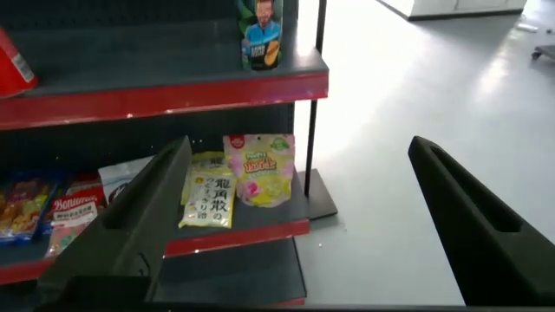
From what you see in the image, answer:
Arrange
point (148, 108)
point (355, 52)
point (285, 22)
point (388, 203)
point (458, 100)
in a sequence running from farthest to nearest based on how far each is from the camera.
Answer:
point (355, 52) > point (458, 100) > point (388, 203) > point (285, 22) > point (148, 108)

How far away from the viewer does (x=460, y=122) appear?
2036 mm

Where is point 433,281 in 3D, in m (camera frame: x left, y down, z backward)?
(-0.640, 0.515, -1.198)

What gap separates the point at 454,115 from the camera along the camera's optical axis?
208.4 cm

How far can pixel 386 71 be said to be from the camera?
2424 millimetres

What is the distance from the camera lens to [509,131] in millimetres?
2000

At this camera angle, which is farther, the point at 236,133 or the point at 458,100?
the point at 458,100

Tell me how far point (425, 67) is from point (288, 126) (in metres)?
2.155

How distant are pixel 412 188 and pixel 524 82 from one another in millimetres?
1778

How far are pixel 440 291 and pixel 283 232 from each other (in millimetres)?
842

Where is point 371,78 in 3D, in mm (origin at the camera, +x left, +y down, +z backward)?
(-755, -644, -2343)

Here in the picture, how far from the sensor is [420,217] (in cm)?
143.1

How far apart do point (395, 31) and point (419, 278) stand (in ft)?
8.772

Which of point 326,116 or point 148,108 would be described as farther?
point 326,116

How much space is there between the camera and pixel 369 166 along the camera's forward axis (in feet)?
5.471

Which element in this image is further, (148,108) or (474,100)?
(474,100)

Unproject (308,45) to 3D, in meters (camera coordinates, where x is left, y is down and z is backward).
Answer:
(-0.052, -0.199, -0.510)

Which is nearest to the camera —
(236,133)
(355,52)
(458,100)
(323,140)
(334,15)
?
(236,133)

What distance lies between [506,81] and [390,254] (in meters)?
2.128

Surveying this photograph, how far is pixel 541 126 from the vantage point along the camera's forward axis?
2051 mm

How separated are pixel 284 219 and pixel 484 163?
1639 mm

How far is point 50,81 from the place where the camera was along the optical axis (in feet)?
1.406

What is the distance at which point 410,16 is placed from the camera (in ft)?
10.996
